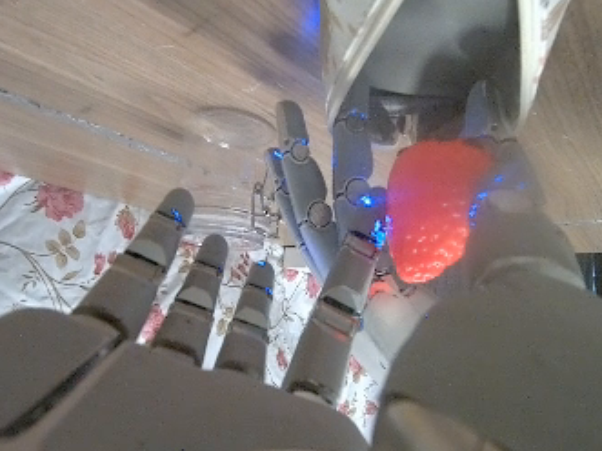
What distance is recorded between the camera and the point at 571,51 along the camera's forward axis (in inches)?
8.62

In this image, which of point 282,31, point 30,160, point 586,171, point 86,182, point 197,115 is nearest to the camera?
point 282,31

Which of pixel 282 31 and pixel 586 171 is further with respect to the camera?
pixel 586 171

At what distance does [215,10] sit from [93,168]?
1.098ft

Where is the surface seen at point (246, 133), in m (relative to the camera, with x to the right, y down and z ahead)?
(-0.045, -0.066, 0.333)

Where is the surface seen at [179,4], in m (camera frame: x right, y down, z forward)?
(-0.060, -0.098, 0.209)

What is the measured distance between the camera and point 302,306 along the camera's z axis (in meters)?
0.939

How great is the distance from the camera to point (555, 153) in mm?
333

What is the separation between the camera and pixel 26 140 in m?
0.405

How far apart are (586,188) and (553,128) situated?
0.466 feet

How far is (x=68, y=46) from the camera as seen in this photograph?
249 mm

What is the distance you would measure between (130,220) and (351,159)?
0.546 m

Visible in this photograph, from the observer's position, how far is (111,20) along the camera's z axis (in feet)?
0.734

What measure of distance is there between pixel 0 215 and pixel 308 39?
49.7cm

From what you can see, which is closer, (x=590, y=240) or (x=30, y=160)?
(x=30, y=160)

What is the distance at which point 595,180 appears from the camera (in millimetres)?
382

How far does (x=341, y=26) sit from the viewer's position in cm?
14.9
